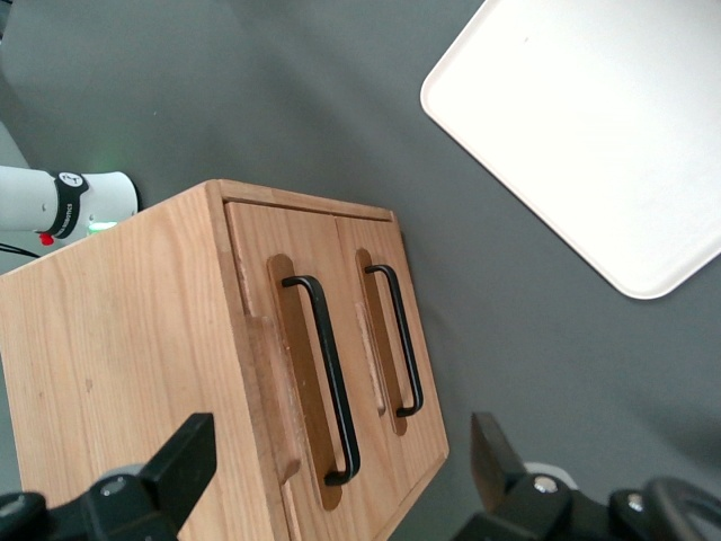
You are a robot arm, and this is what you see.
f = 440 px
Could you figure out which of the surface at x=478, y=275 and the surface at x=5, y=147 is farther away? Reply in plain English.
Depth comparison of the surface at x=478, y=275 and the surface at x=5, y=147: the farther is the surface at x=5, y=147.
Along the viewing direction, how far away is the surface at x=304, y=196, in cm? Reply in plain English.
From the lens, the surface at x=304, y=196 is about 42.4 cm away.
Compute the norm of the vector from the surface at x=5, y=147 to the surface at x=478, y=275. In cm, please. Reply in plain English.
The Euclidean distance from the surface at x=5, y=147 to the surface at x=478, y=275 measures 120.4 cm.
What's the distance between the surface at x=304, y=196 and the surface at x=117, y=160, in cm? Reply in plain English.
The surface at x=304, y=196 and the surface at x=117, y=160 are 68.4 cm apart.
